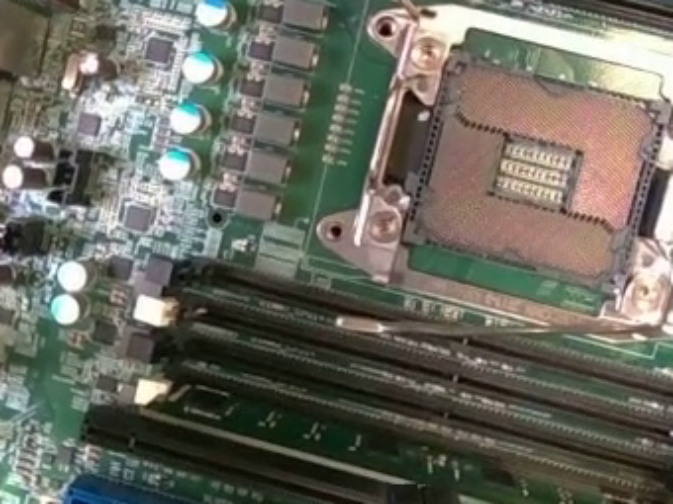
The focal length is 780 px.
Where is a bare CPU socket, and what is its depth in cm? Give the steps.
Location: (533, 170)
Edge pixels: (431, 149), (645, 200)
Span in the image = √((645 - 431)² + (200 - 149)²) = 220 px
Physical span ≈ 5.7 cm
Distance from the camera = focal length · physical span / span in the image = 780 · 5.7 / 220 = 20.2 cm
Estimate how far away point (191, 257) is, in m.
0.21
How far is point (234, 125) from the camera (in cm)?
21.3
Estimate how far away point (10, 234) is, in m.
0.20
